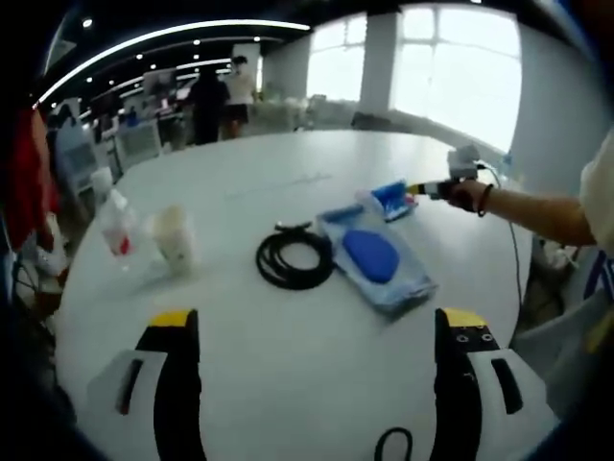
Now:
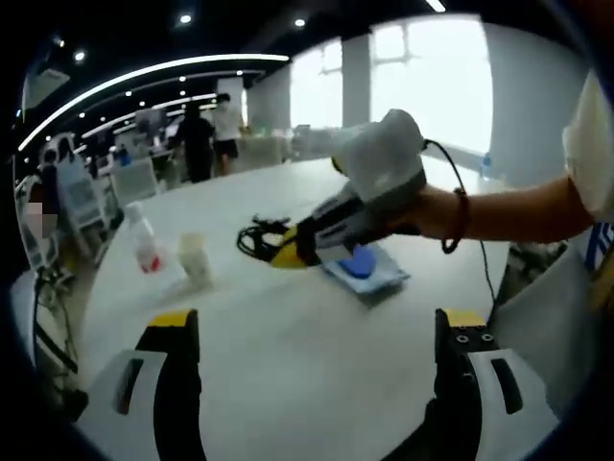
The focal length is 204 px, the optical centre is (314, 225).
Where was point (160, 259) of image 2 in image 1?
[131, 241]
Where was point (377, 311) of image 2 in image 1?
[395, 330]
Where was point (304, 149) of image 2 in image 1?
[318, 119]
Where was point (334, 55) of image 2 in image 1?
[358, 29]
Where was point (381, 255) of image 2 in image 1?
[405, 256]
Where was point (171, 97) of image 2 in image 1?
[183, 60]
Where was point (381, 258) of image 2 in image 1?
[405, 260]
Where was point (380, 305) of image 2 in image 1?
[399, 322]
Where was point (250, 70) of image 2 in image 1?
[268, 37]
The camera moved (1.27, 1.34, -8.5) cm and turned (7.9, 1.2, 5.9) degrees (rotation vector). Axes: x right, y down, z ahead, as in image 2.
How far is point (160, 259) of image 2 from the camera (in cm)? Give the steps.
Same point in image 1: (131, 241)
Lens distortion: too large to triangulate
Depth ≈ 25.5 cm
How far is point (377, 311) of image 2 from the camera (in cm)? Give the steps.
Same point in image 1: (395, 330)
Lens distortion: too large to triangulate
Depth ≈ 27.6 cm
